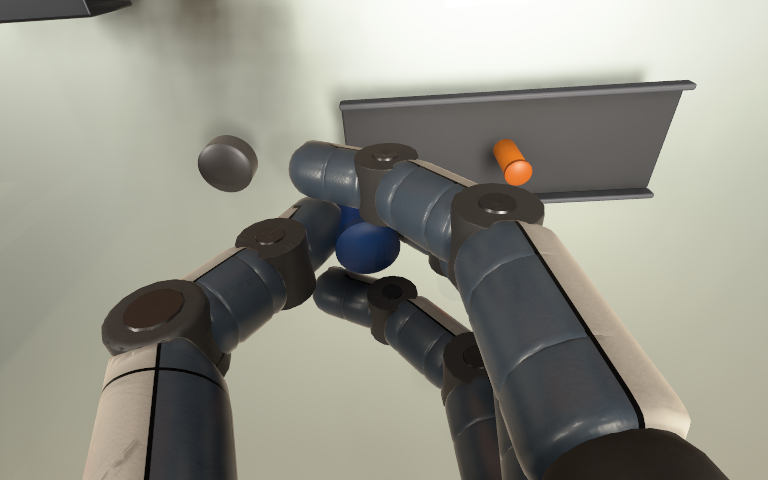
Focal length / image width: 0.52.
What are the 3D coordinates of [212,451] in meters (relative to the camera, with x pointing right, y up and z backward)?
(-0.029, -0.035, -0.067)

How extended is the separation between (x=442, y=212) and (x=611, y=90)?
0.281 m

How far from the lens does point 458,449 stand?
92 millimetres

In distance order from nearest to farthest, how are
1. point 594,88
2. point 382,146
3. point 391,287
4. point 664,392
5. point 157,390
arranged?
point 664,392
point 157,390
point 382,146
point 391,287
point 594,88

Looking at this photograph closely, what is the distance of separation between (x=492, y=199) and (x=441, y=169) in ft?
0.060

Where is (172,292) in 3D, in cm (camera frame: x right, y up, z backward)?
(-4.8, -1.2, -9.2)

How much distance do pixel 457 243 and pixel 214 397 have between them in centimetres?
5.5

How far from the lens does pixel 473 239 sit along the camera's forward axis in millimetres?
72

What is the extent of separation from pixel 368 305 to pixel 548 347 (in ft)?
0.263

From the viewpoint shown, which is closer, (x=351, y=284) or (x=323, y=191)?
(x=323, y=191)

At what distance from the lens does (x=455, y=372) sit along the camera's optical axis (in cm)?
10.1

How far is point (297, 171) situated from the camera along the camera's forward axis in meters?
0.107

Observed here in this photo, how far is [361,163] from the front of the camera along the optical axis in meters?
0.097

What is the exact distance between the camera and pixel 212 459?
66 millimetres

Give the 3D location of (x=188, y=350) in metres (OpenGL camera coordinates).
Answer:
(-0.039, -0.022, -0.081)

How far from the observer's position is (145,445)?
0.063 meters

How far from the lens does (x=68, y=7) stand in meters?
0.237

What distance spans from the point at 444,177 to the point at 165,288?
0.069m

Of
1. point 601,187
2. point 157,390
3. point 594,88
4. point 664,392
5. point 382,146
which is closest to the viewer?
point 664,392

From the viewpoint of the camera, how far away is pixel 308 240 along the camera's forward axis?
0.381 ft

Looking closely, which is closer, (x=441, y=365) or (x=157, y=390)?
(x=157, y=390)

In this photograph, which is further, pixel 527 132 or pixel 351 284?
pixel 527 132

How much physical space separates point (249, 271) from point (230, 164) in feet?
0.837
